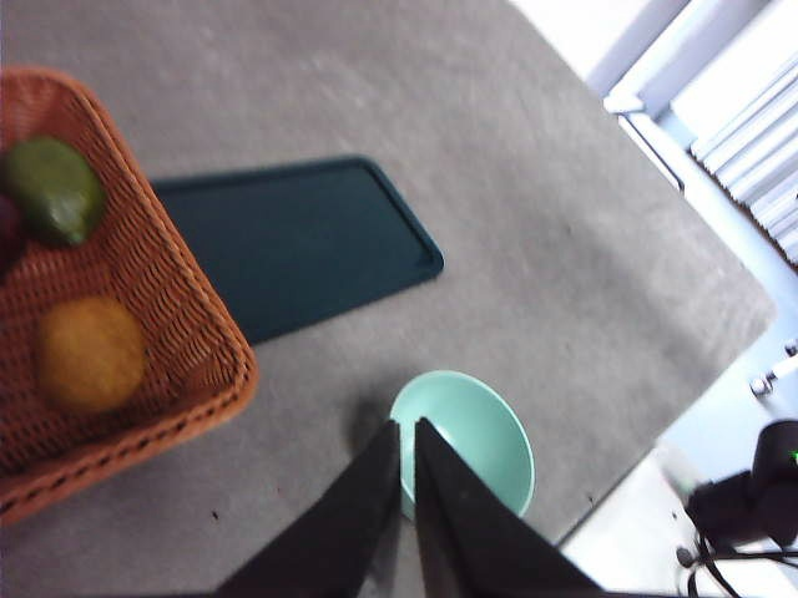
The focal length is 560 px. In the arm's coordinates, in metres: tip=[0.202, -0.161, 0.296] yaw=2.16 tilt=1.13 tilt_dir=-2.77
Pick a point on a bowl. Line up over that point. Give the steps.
Bowl: pixel (480, 430)
Spot straight below the gripper: below the image
Error right in the image ~ 0.173 m
Error up in the image ~ 0.162 m
Image right, in the arm's axes = (cos(yaw), sin(yaw)) = (cos(2.16), sin(2.16)) = (-0.556, 0.831)
Image up, in the arm's axes = (-sin(yaw), cos(yaw)) = (-0.831, -0.556)
Move = error right * image right + error up * image up = 0.173 * (-0.556, 0.831) + 0.162 * (-0.831, -0.556) = (-0.231, 0.054) m
Goal = tip + move = (0.202, -0.161) + (-0.231, 0.054) = (-0.029, -0.107) m
Length of the move = sqrt((-0.231)**2 + 0.054**2) = 0.237 m
Lined up before the move (within 0.02 m)? 0.237 >= 0.02, so no
